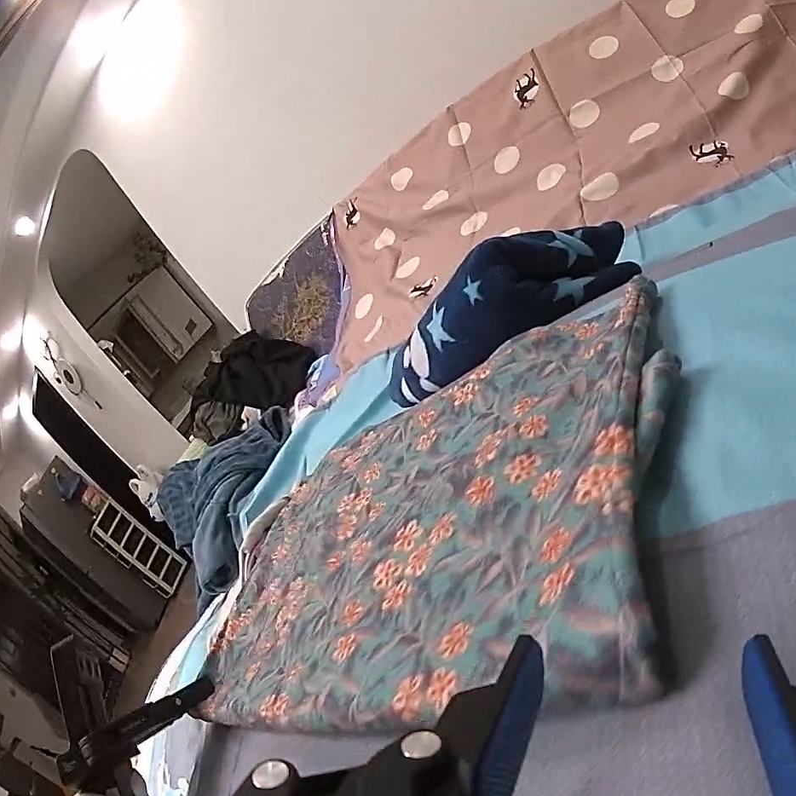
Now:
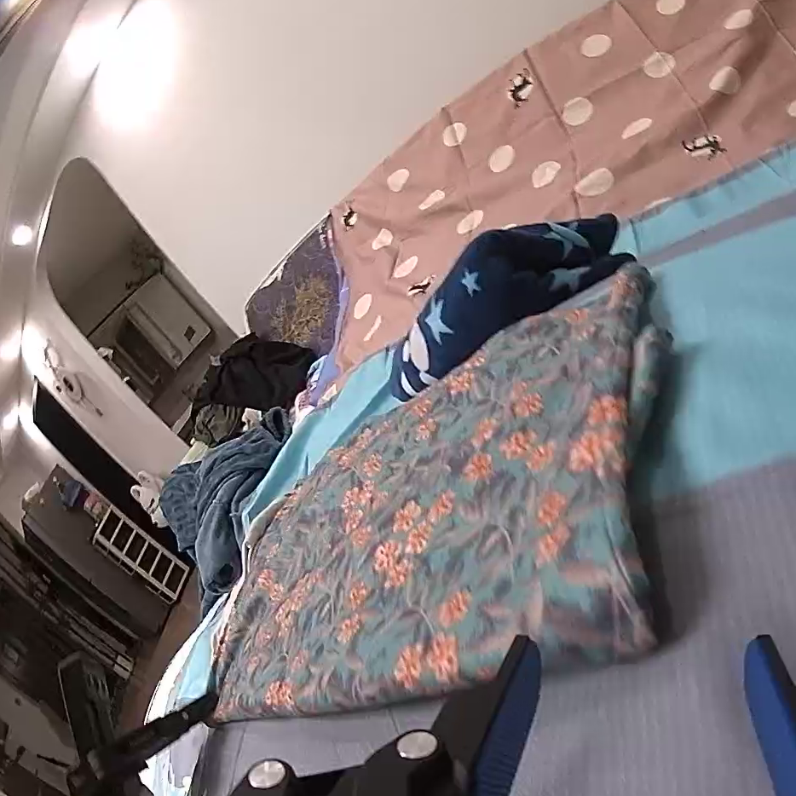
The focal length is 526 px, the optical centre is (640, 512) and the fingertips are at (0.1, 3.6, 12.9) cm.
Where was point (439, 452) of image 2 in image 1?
[440, 466]
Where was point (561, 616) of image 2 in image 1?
[566, 662]
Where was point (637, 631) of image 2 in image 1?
[642, 679]
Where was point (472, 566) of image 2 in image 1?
[474, 597]
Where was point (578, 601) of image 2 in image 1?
[583, 648]
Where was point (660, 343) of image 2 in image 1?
[669, 371]
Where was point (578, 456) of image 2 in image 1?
[584, 489]
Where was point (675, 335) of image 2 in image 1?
[683, 360]
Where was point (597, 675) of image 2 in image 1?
[601, 719]
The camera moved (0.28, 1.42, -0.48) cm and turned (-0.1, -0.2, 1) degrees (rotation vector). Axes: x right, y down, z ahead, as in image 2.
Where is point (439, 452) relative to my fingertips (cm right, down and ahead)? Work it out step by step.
Match in image 1: (440, 466)
Lens distortion: too large to triangulate
Depth ~ 32.1 cm
Right of the camera ~ -13.0 cm
Down from the camera ~ -3.9 cm
From the fingertips = (right, down, depth) - fingertips = (-13.0, -3.9, 32.1) - (0.1, 3.6, 12.9) = (-13.1, -7.5, 19.2) cm
Between the fingers? no
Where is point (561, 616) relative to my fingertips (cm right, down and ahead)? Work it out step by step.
Match in image 1: (566, 662)
Lens distortion: too large to triangulate
Depth ~ 17.1 cm
Right of the camera = (x - centre x) * depth / focal length = (561 - 640) * 17.1 / 526 = -2.6 cm
Down from the camera = (y - centre y) * depth / focal length = (616 - 512) * 17.1 / 526 = 3.4 cm
From the fingertips = (right, down, depth) - fingertips = (-2.6, 3.4, 17.1) - (0.1, 3.6, 12.9) = (-2.7, -0.2, 4.2) cm
Between the fingers? no
